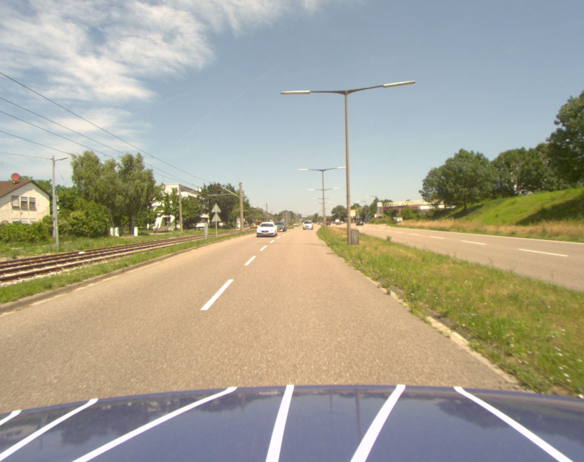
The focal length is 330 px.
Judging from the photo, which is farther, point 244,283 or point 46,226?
point 46,226

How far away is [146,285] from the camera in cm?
899

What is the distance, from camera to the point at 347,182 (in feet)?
59.5

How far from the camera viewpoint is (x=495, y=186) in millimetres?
59473

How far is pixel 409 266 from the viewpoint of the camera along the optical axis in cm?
1017

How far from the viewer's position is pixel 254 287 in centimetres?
844

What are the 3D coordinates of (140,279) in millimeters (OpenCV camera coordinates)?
(-4527, 1452, 9826)

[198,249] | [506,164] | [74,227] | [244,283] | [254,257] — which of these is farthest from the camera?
[506,164]

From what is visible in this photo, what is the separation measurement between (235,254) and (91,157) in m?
44.1

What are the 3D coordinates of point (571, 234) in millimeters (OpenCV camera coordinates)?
(16056, 182, 18870)

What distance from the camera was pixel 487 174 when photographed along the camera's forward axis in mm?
51403

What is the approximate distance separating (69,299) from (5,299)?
1.10 m

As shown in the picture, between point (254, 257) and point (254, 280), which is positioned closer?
point (254, 280)

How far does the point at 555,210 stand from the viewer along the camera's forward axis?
3218 centimetres

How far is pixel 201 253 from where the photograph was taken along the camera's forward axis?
17.4 meters

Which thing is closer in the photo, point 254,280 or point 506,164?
point 254,280

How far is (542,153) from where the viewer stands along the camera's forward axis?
4898 centimetres

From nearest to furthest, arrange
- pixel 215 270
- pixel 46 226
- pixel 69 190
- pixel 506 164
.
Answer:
pixel 215 270 → pixel 46 226 → pixel 506 164 → pixel 69 190

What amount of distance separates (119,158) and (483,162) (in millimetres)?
56258

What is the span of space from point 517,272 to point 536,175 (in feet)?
162

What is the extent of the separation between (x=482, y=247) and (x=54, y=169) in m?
34.8

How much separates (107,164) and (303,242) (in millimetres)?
40862

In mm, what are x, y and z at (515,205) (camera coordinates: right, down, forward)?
(28201, -3215, 41296)
